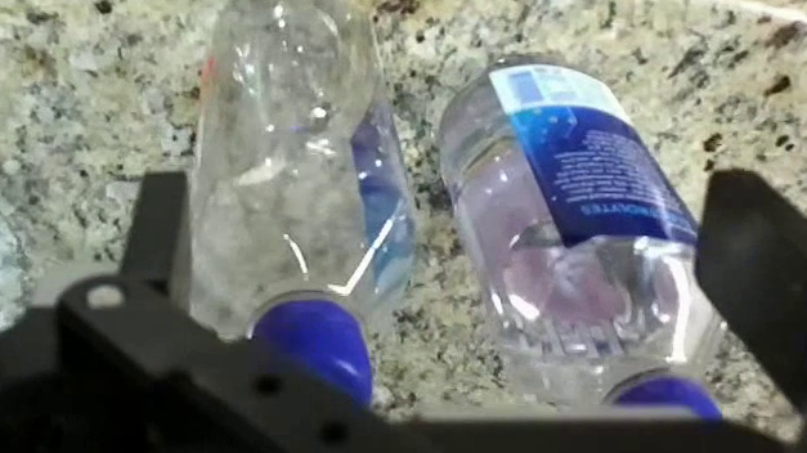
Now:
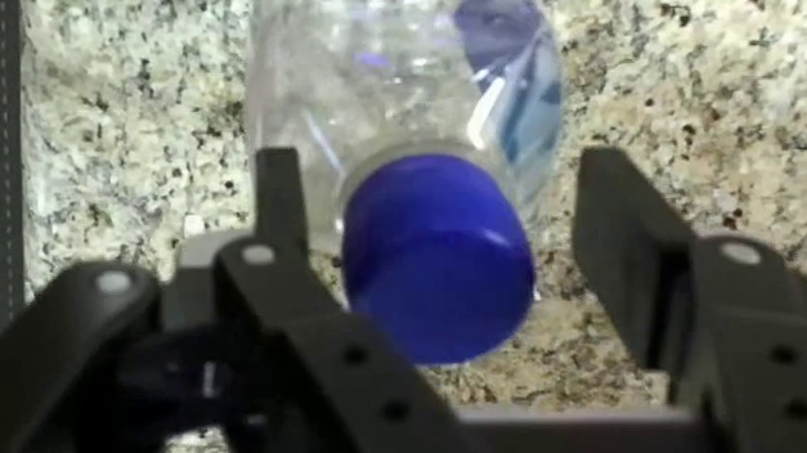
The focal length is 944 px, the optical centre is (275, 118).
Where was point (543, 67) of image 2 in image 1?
moved
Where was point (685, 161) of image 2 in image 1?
out of view
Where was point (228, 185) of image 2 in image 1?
out of view
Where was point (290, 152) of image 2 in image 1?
moved
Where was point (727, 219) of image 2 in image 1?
out of view
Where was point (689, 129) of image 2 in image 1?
out of view
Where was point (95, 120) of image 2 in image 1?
out of view
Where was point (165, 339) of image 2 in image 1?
on the gripper
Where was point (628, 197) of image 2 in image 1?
on the gripper
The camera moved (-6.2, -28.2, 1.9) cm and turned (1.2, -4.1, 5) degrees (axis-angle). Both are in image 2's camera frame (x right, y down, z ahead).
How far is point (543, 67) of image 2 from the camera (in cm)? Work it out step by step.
Same point in image 1: it moved, so can't triangulate
Estimated depth ≈ 18.4 cm
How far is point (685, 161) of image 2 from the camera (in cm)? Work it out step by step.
Same point in image 1: out of view, so can't triangulate
Estimated depth ≈ 35.5 cm
